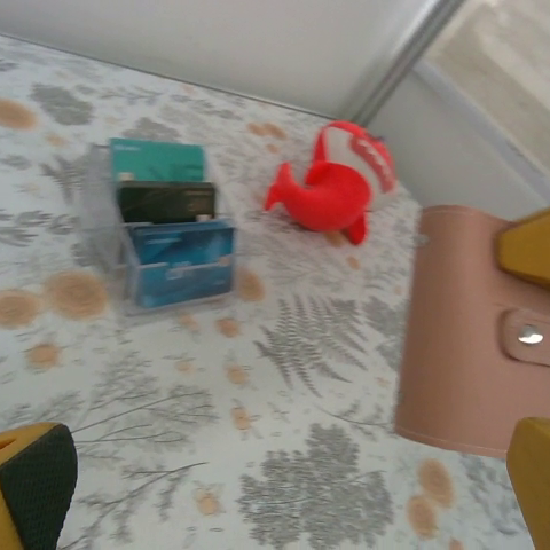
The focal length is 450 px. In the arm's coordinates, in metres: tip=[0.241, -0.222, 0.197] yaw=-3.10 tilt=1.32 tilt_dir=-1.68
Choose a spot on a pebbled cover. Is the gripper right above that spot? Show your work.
Pebbled cover: at (472, 380)
Where the gripper would land: below the image
Gap right in the image: about 0.103 m
Gap up in the image: about 0.065 m
Image right, in the arm's axes = (cos(yaw), sin(yaw)) = (cos(-3.10), sin(-3.10)) = (-0.999, -0.042)
Image up, in the arm's axes = (-sin(yaw), cos(yaw)) = (0.042, -0.999)
Move = gap right * image right + gap up * image up = 0.103 * (-0.999, -0.042) + 0.065 * (0.042, -0.999) = (-0.100, -0.069) m
Goal = tip + move = (0.241, -0.222) + (-0.100, -0.069) = (0.141, -0.291) m
Length of the move = sqrt((-0.100)^2 + (-0.069)^2) = 0.121 m
Lined up (within 0.02 m)? 0.121 >= 0.02, so no
